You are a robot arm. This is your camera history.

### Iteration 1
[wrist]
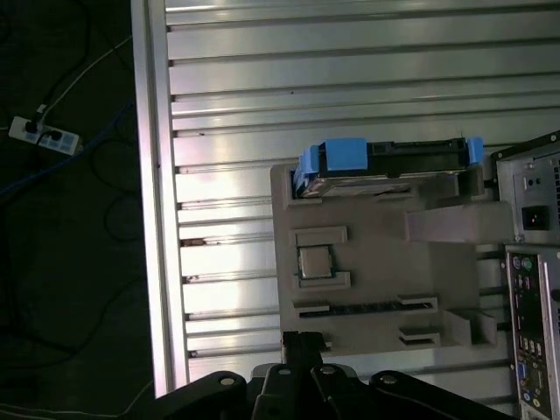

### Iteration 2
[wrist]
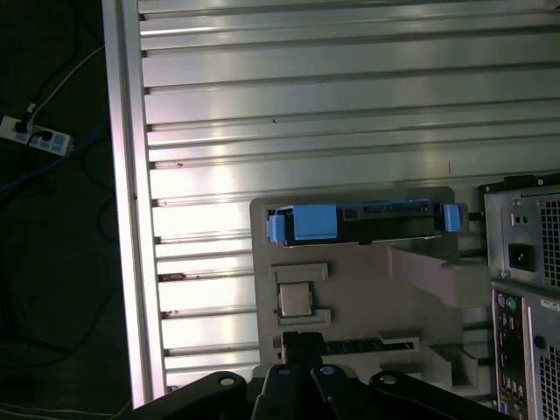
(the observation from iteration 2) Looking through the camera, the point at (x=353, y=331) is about 363 mm away.

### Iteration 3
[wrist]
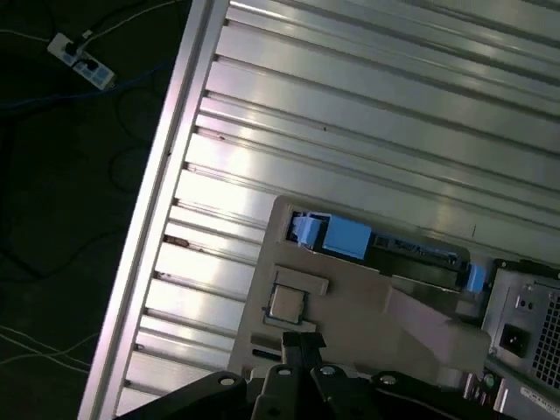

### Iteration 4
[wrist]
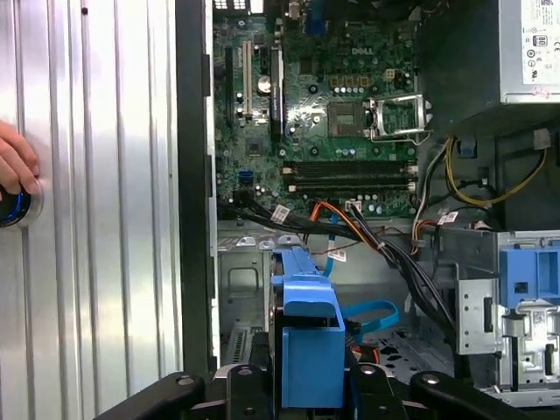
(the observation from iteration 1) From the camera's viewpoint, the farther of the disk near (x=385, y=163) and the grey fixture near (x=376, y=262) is the grey fixture.
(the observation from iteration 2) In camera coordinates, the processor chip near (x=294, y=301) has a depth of 352 mm.
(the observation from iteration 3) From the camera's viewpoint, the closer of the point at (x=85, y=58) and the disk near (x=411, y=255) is the disk near (x=411, y=255).
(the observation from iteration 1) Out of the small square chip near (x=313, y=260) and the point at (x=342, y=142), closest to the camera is the point at (x=342, y=142).
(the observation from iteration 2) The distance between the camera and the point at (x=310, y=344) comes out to 144 mm.
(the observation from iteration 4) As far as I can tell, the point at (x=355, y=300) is 436 mm from the camera.
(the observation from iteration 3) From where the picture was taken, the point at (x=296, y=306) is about 352 mm away.
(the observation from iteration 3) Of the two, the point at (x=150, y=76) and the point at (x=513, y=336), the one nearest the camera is the point at (x=513, y=336).
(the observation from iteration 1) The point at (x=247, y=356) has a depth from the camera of 373 mm.
